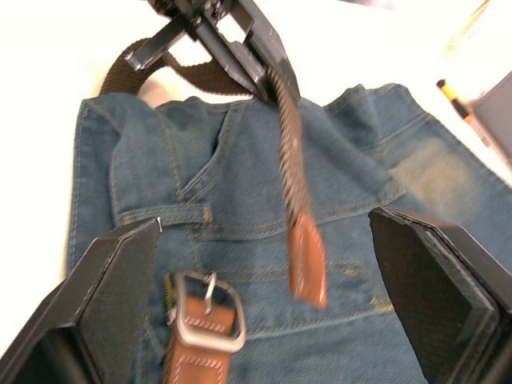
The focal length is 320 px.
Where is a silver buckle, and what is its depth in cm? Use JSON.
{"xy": [194, 338], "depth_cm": 15.7}
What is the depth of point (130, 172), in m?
0.208
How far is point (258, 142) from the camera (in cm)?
29.9
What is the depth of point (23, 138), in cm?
22.2
